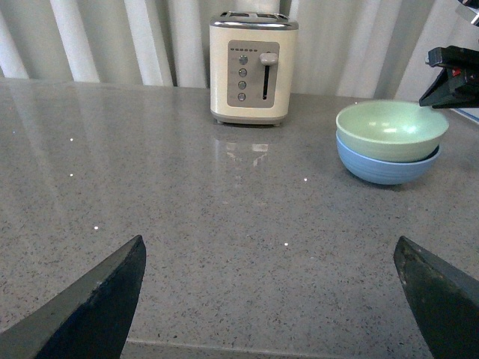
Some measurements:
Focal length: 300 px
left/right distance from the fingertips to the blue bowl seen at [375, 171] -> Around 6.7 inches right.
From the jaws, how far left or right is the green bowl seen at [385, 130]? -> Estimate: 8.8 inches right.
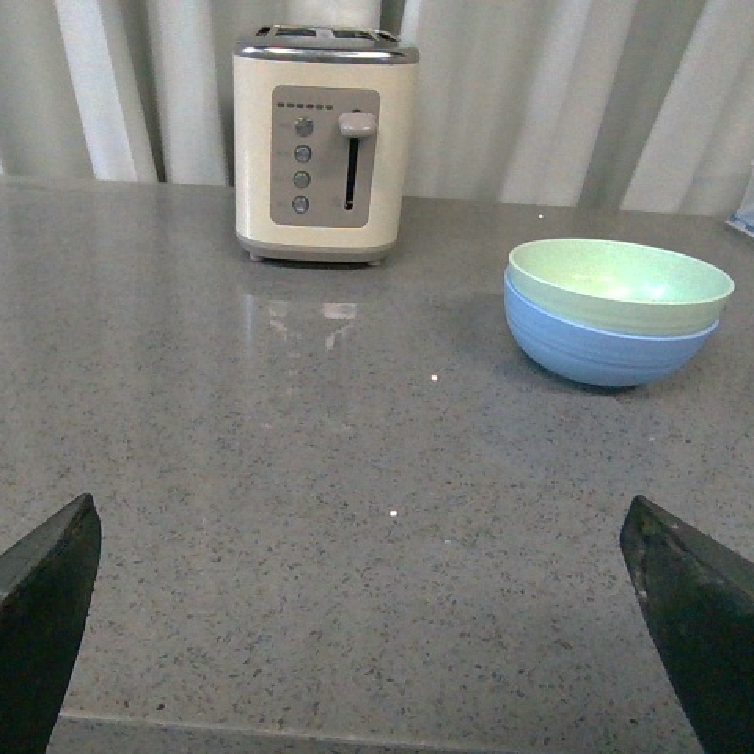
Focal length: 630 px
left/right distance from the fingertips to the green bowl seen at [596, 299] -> Around 6.6 inches right.
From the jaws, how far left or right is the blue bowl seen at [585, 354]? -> Estimate: 6.7 inches right.
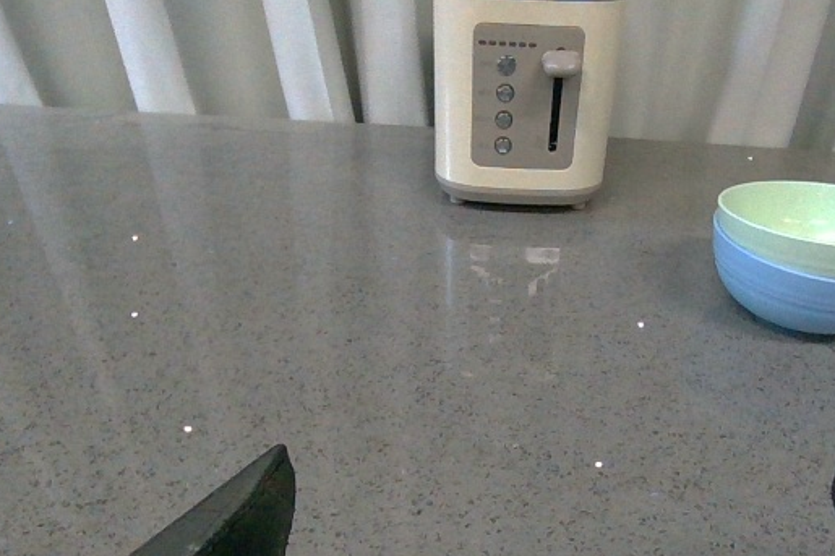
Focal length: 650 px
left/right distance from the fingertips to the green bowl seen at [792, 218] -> Around 8.2 inches right.
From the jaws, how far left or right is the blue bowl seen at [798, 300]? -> Estimate: 6.7 inches right.
